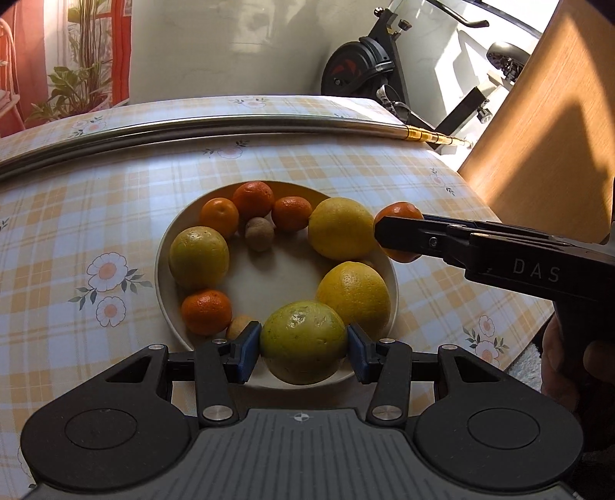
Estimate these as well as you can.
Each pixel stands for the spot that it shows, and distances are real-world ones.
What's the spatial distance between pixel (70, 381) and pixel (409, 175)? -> The straight-line distance between pixel (70, 381) and pixel (409, 175) is 45.6 cm.
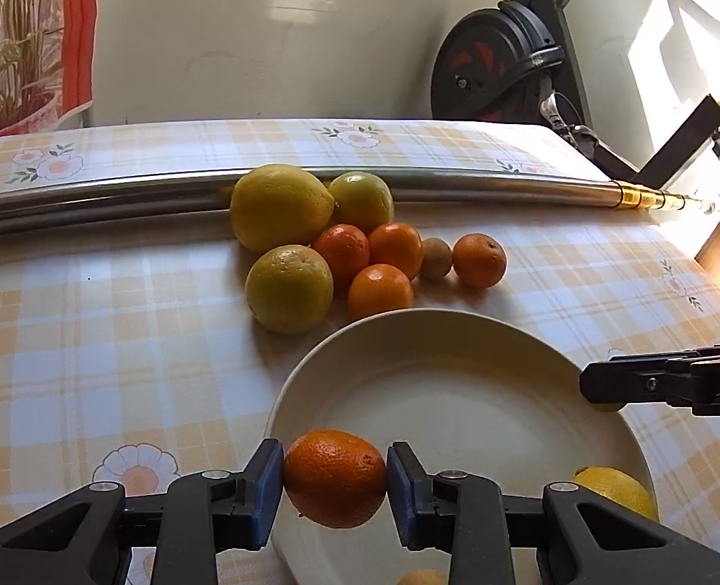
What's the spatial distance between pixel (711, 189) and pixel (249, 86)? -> The straight-line distance between pixel (711, 189) and pixel (249, 86) is 118.8 cm.
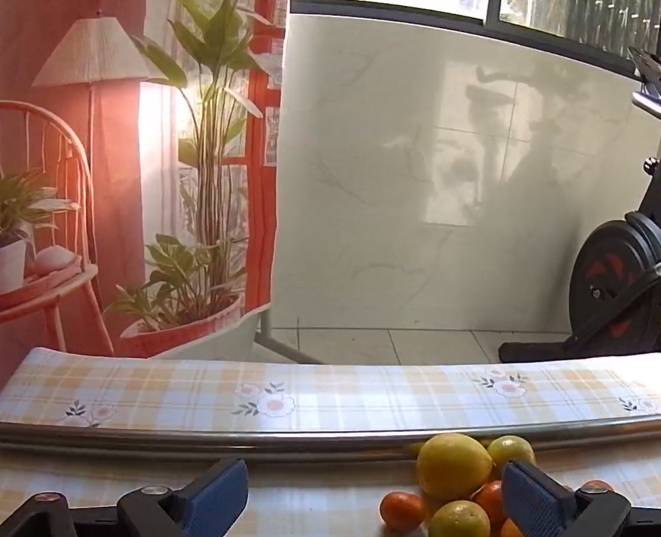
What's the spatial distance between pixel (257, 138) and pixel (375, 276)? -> The straight-line distance between pixel (257, 138) and pixel (375, 276) is 61.5 cm.
